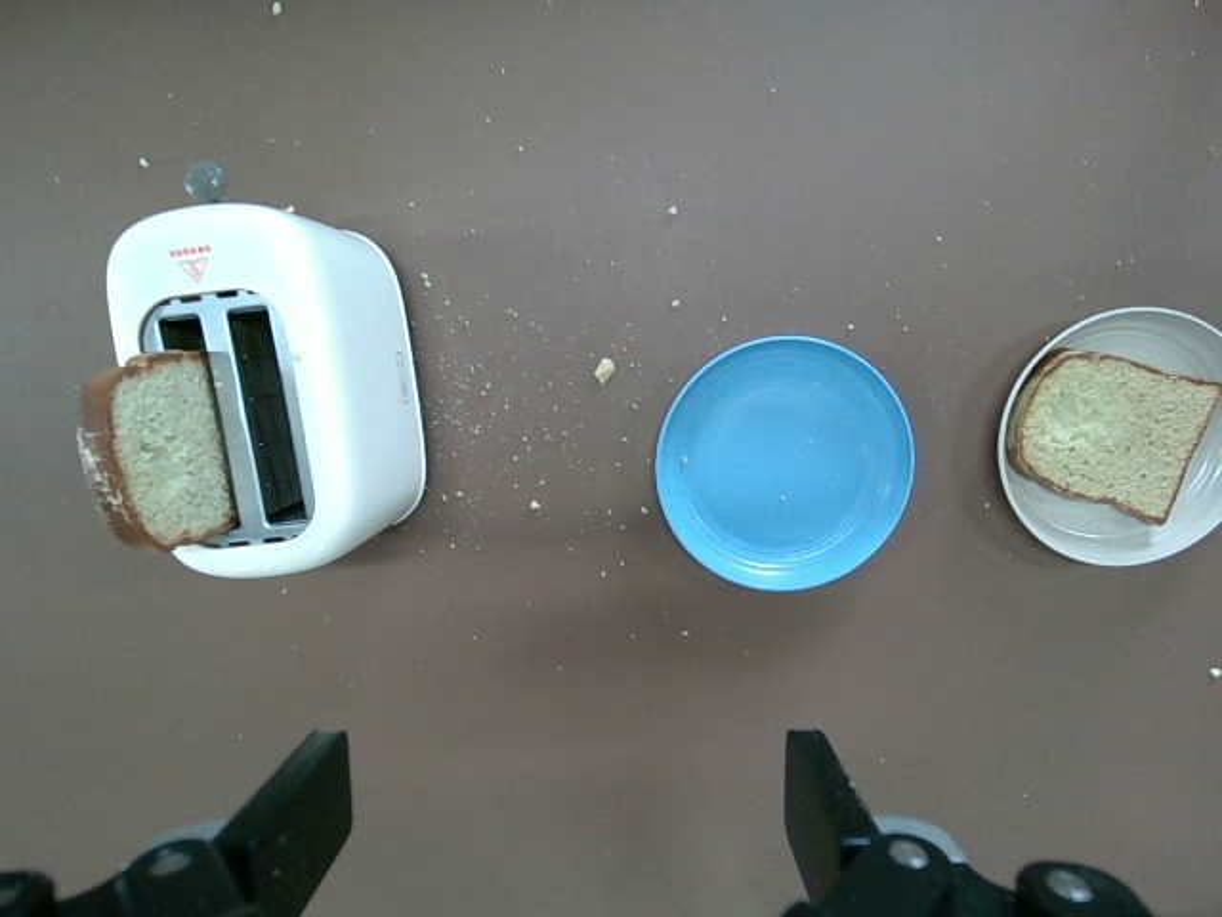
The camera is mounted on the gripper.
For it to be horizontally centred in the picture, the toaster would have to travel to the right.
If the robot picked up the toaster, it would carry it to the blue plate at (x=787, y=459) by moving it to the right in the frame.
Along the image's vertical axis, the toaster is displaced from the blue plate at (x=787, y=459) in this direction: up.
